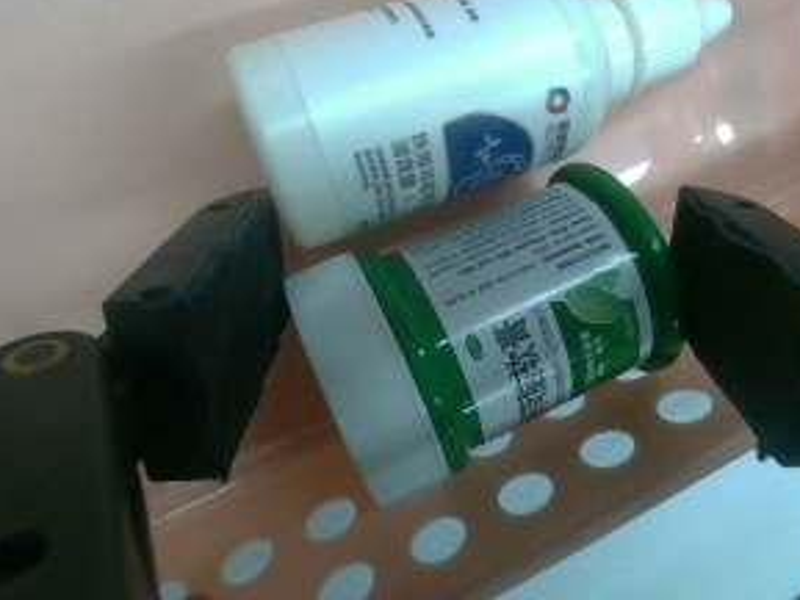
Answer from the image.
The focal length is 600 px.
How far from the white dropper bottle @ x=455, y=95 is the white cap @ x=372, y=382?
a. 0.041 m
b. 0.082 m
=> a.
what depth is the white dropper bottle @ x=455, y=95 at
a. 0.045 m
b. 0.148 m
c. 0.082 m
d. 0.025 m
=> c.
How wide do my fingers need to spread to hold the white cap @ x=372, y=382?
=> 0.012 m
Tell me how long the white cap @ x=372, y=382 is, end to end.
a. 0.068 m
b. 0.037 m
=> b.
How far back from the lens is the white cap @ x=372, y=382?
a. 0.171 m
b. 0.081 m
c. 0.038 m
d. 0.018 m
=> b.
